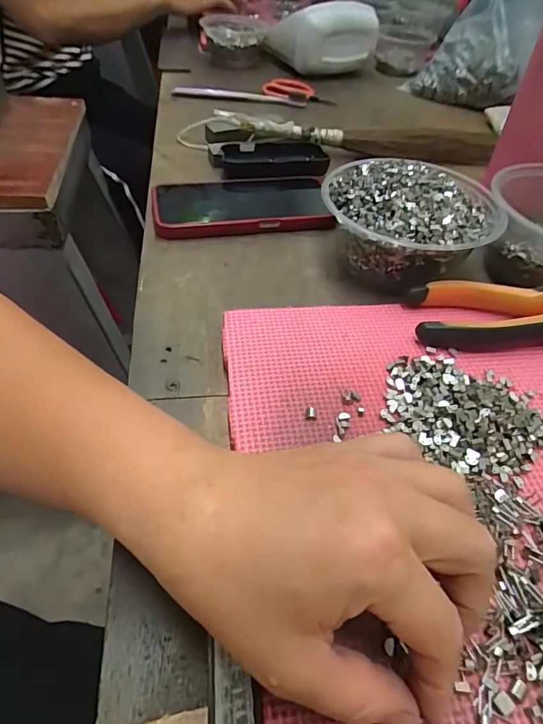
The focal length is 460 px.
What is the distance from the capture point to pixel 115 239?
2.741 feet

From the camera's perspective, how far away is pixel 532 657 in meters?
0.184

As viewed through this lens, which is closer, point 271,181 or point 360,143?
point 271,181

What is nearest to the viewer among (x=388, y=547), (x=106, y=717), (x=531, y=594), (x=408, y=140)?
(x=388, y=547)

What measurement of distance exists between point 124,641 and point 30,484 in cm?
8.2

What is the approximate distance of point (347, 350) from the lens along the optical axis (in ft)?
0.987

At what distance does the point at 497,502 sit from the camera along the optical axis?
0.748 ft

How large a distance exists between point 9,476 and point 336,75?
2.554 ft

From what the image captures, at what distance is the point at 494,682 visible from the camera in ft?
0.589

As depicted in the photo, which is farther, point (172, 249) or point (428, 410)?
point (172, 249)

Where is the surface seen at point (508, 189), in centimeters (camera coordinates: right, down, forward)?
(20.7, -15.1, 40.1)

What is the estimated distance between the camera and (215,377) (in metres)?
0.295

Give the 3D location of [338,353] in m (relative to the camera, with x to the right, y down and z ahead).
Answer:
(0.043, -0.006, 0.297)

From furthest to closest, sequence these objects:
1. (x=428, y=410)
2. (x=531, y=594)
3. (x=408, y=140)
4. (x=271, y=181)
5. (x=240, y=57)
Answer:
(x=240, y=57), (x=408, y=140), (x=271, y=181), (x=428, y=410), (x=531, y=594)

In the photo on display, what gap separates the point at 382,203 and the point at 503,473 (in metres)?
0.204

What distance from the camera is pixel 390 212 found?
0.335 m

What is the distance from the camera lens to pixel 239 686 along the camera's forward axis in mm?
167

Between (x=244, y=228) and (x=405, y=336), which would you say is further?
(x=244, y=228)

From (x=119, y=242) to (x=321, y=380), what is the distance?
0.681 m

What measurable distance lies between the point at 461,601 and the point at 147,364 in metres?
0.218

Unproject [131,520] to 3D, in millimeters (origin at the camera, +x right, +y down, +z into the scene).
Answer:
(-50, 56, 164)

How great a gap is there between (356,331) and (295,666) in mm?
213

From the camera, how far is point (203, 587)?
0.150 metres
